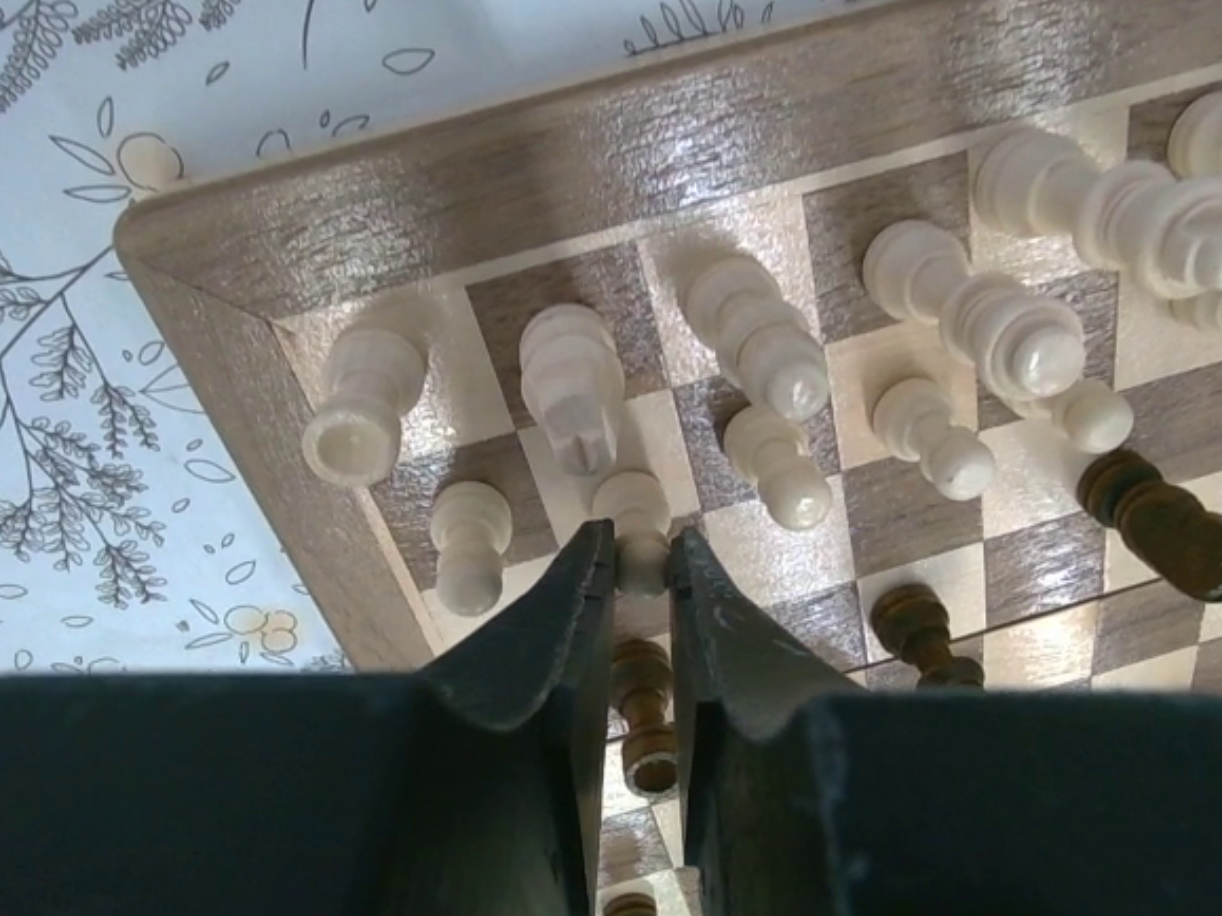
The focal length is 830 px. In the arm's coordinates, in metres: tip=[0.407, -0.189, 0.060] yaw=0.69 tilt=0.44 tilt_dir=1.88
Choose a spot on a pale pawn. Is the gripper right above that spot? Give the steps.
Pale pawn: at (638, 505)
Spot straight below the gripper: (634, 518)
Error right in the image ≈ 0.002 m
Error up in the image ≈ -0.001 m
Image right, in the arm's axes = (cos(yaw), sin(yaw)) = (cos(0.69), sin(0.69)) = (0.771, 0.637)
Image up, in the arm's axes = (-sin(yaw), cos(yaw)) = (-0.637, 0.771)
Move = error right × image right + error up × image up = 0.002 × (0.771, 0.637) + (-0.001) × (-0.637, 0.771) = (0.002, 0.001) m
Target = tip + move = (0.407, -0.189) + (0.002, 0.001) = (0.409, -0.188) m
Length of the move = √(0.002² + 0.001²) = 0.002 m
Lined up (within 0.02 m)? 0.002 < 0.02, so yes
